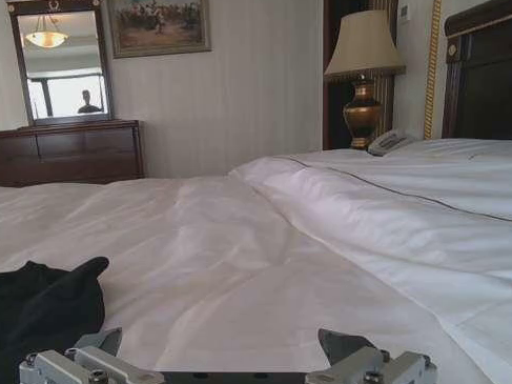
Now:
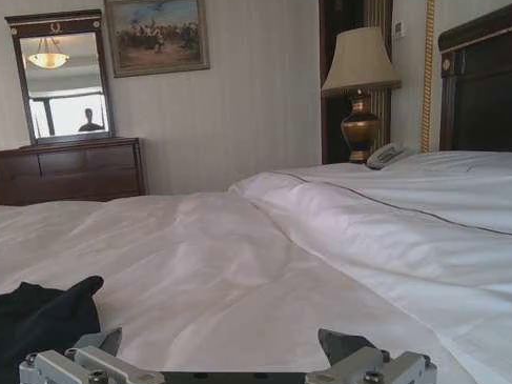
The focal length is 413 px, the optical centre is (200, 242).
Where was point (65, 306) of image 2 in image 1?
[71, 287]
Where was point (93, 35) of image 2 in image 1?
[92, 14]
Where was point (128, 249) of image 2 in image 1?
[129, 232]
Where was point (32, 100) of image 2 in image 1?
[29, 80]
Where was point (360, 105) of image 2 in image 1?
[362, 91]
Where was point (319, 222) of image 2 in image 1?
[320, 207]
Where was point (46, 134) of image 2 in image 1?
[44, 115]
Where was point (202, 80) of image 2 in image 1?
[203, 62]
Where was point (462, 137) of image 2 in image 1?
[465, 124]
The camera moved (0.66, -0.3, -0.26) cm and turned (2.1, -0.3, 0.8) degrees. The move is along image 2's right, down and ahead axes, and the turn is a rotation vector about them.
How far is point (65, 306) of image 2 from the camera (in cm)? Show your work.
Match in image 1: (71, 287)
Lens distortion: small
With the camera's turn undone = (71, 287) rotated by (-2.1, 0.3, -0.8) degrees = (74, 304)
Disparity in x = 74 − 65 = 9 px, too small to triangulate
Estimated depth ≈ 48.9 cm
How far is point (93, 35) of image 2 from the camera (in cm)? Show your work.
Match in image 1: (92, 14)
Lens distortion: small
With the camera's turn undone = (92, 14) rotated by (-2.1, 0.3, -0.8) degrees = (93, 35)
Disparity in x = 93 − 93 = 0 px, too small to triangulate
Estimated depth ≈ 329.3 cm
